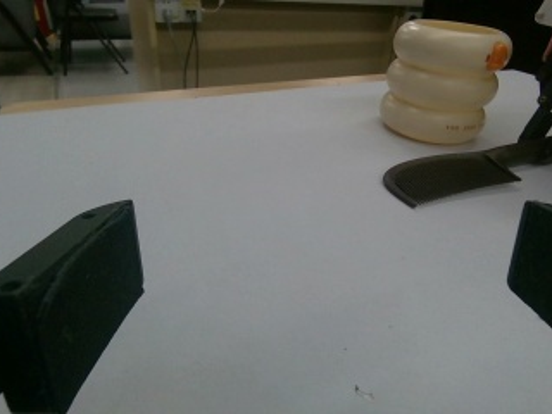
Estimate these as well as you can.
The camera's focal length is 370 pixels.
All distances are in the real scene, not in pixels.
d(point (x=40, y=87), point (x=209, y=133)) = 111 inches
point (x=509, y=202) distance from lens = 11 inches
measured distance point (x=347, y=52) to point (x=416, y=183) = 67 inches
